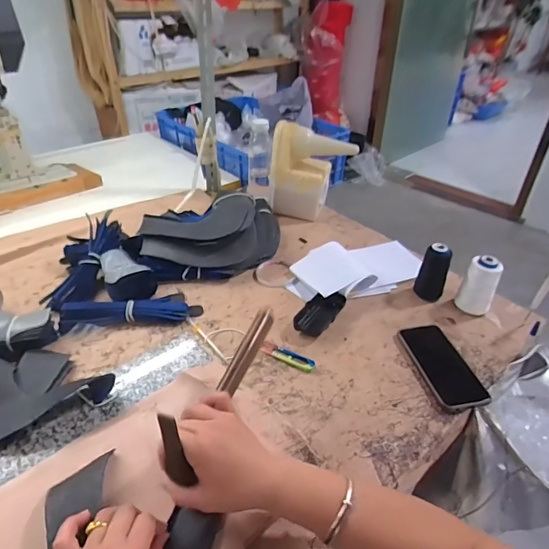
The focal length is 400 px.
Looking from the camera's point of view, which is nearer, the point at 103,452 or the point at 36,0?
the point at 103,452

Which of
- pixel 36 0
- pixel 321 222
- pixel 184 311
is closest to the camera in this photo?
pixel 184 311

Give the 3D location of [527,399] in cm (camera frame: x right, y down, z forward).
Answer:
(40.4, 20.0, 64.6)

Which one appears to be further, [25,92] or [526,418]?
[25,92]

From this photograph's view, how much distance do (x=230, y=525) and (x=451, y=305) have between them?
0.532 m

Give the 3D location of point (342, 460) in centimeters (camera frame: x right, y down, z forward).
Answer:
(8.3, 22.5, 49.0)

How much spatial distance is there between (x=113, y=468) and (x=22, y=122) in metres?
2.318

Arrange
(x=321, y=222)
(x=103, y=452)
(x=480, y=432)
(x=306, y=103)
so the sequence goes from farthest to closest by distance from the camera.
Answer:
(x=306, y=103), (x=321, y=222), (x=480, y=432), (x=103, y=452)

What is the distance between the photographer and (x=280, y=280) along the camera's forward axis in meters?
0.777

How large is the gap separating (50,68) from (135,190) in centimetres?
164.4

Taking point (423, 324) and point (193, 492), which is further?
point (423, 324)

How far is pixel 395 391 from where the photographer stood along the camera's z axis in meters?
0.580

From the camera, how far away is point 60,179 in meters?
1.026

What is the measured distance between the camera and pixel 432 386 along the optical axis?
0.584 metres

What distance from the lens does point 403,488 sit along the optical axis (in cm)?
47.1

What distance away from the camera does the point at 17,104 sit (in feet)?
6.953

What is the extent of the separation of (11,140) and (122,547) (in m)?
0.985

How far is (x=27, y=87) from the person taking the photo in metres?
2.105

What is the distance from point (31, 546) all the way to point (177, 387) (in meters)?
0.215

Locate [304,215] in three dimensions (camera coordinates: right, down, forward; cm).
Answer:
(7.0, -13.9, 95.7)

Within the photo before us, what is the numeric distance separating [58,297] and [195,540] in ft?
1.557

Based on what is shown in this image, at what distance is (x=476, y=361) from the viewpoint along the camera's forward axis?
63.4 cm

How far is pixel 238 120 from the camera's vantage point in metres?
1.501
